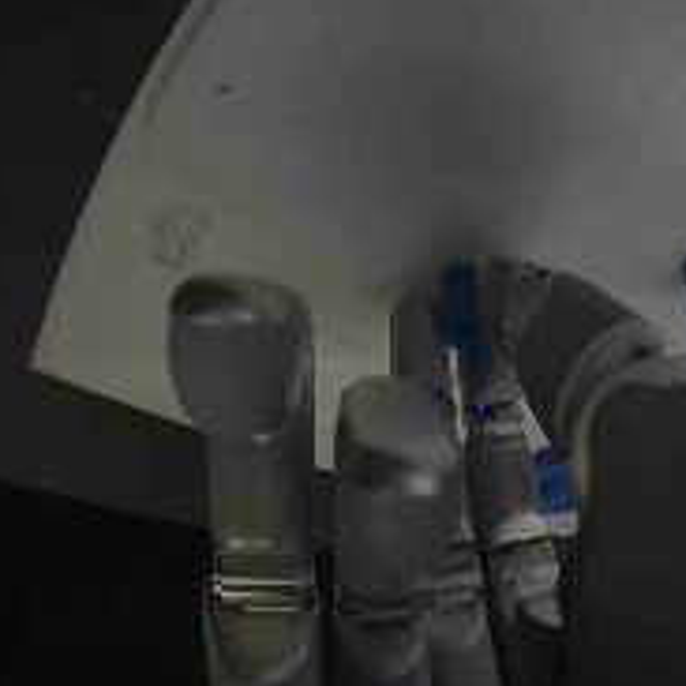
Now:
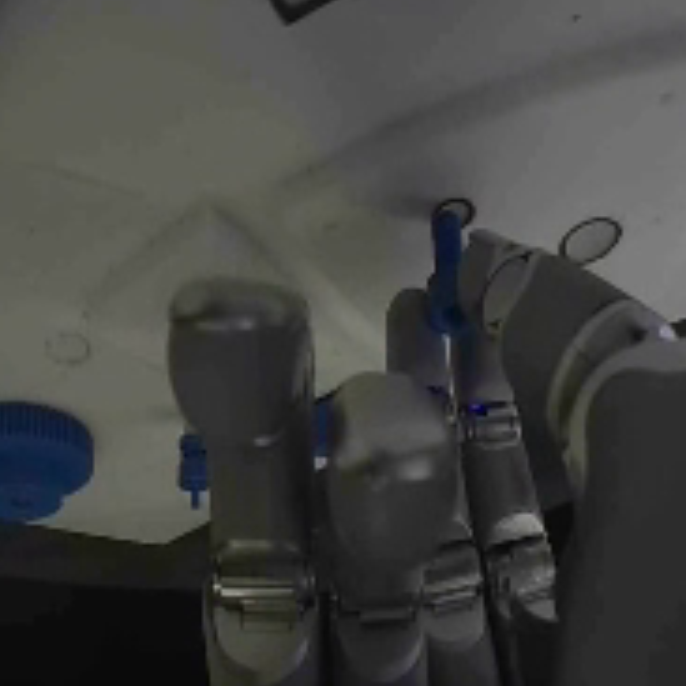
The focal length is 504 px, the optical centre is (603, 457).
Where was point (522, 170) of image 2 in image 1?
out of view
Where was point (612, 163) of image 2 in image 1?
out of view
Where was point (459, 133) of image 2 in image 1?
out of view
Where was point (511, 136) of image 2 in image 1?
out of view
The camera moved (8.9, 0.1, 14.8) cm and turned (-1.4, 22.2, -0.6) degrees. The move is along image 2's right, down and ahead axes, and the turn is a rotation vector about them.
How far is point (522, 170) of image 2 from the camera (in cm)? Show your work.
Same point in image 1: out of view, so can't triangulate
Depth ≈ 12.9 cm
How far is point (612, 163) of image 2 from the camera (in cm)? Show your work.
Same point in image 1: out of view, so can't triangulate
Depth ≈ 13.9 cm
